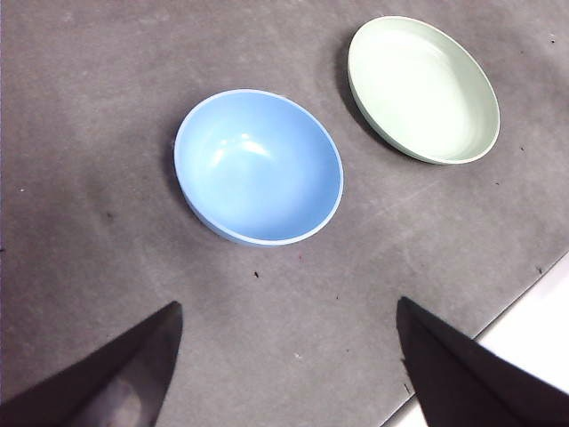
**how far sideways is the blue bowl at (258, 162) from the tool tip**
0.031 m to the left

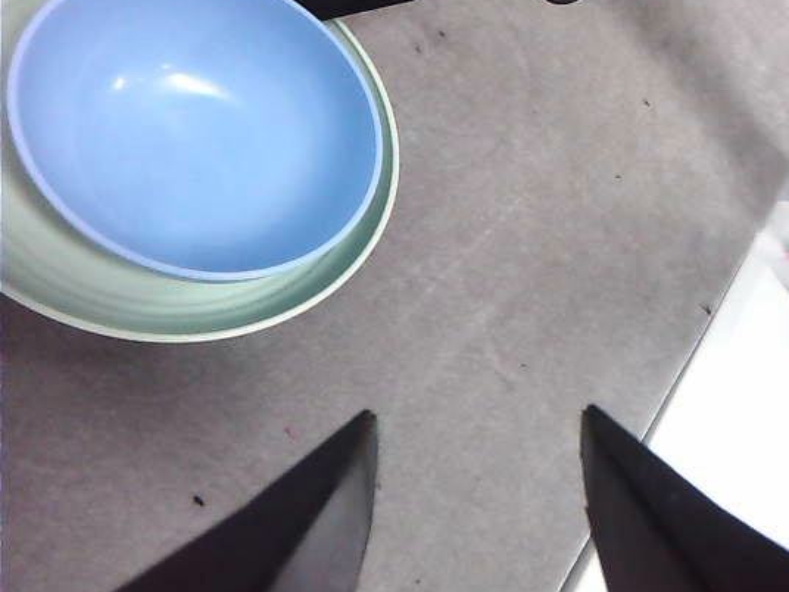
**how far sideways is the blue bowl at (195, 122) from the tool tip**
0.130 m to the left

